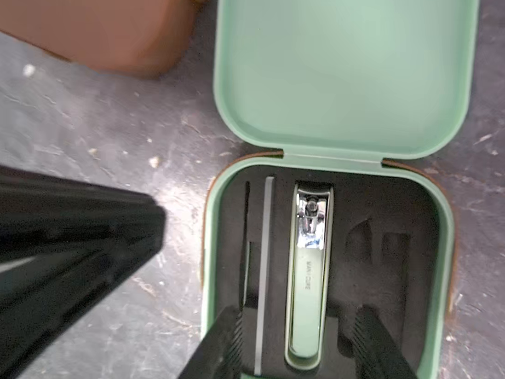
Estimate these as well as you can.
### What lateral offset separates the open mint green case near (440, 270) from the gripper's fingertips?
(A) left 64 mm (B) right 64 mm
B

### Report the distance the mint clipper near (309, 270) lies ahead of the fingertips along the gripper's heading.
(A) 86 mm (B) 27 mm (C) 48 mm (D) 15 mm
C

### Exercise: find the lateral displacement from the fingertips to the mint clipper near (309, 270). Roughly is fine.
Right 4 mm.

